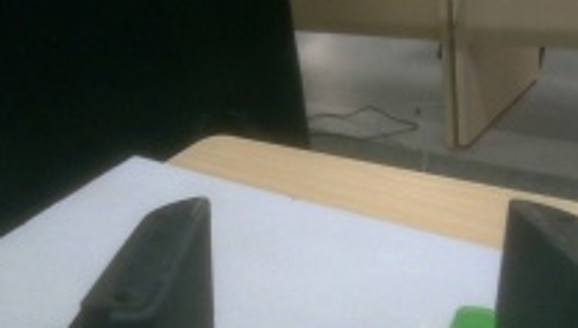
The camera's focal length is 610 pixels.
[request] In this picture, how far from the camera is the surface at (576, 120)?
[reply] Seen from the camera, the surface at (576, 120) lies at a depth of 187 cm.
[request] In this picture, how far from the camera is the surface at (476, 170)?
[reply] Seen from the camera, the surface at (476, 170) lies at a depth of 172 cm.
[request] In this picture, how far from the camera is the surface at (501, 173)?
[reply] Seen from the camera, the surface at (501, 173) lies at a depth of 168 cm.
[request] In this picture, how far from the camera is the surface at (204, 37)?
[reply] Seen from the camera, the surface at (204, 37) lies at a depth of 119 cm.
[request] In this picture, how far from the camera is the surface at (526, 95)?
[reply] Seen from the camera, the surface at (526, 95) lies at a depth of 208 cm.
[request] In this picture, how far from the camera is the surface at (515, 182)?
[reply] Seen from the camera, the surface at (515, 182) lies at a depth of 163 cm.
